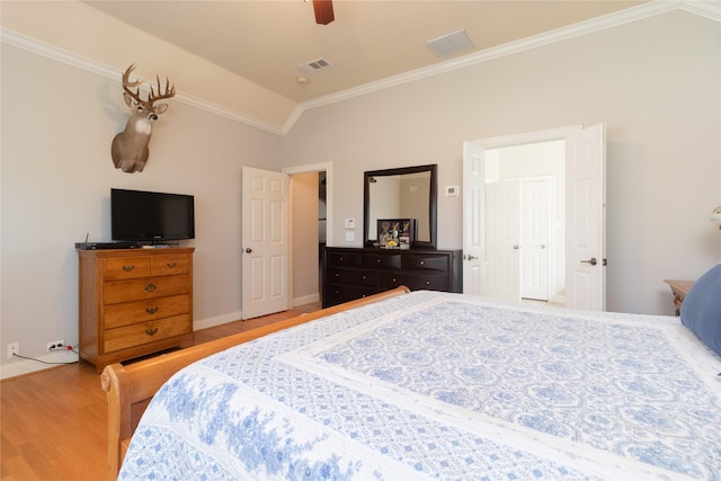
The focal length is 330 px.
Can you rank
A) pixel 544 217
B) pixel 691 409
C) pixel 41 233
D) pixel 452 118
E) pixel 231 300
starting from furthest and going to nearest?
pixel 544 217 → pixel 231 300 → pixel 452 118 → pixel 41 233 → pixel 691 409

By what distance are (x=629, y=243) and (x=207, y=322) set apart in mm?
4490

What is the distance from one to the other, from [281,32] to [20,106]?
7.37ft

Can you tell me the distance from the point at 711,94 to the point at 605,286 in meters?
1.66

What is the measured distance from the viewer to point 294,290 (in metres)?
5.26

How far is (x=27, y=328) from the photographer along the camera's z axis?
2.77 metres

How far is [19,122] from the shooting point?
2709 mm

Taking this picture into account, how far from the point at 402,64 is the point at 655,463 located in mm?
3885

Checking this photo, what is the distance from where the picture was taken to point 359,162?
14.2ft

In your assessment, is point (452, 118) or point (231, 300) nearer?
point (452, 118)

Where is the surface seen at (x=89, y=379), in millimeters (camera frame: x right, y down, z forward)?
(-2192, 1121, 2666)

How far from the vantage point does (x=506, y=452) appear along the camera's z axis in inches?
22.6

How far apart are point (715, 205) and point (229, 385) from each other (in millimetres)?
3525

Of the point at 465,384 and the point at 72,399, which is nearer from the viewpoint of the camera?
the point at 465,384

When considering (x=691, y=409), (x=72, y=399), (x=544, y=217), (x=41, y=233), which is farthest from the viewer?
(x=544, y=217)

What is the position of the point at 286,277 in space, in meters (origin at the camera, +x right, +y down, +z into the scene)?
(-1.12, 0.56, 4.98)

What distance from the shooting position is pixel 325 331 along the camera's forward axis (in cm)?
126

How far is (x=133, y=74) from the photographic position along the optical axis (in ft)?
11.0

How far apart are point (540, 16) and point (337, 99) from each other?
8.14ft

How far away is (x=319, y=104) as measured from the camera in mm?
4641

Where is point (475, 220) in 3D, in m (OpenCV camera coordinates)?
(1.20, -0.21, 3.42)

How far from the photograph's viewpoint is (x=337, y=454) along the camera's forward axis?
61cm
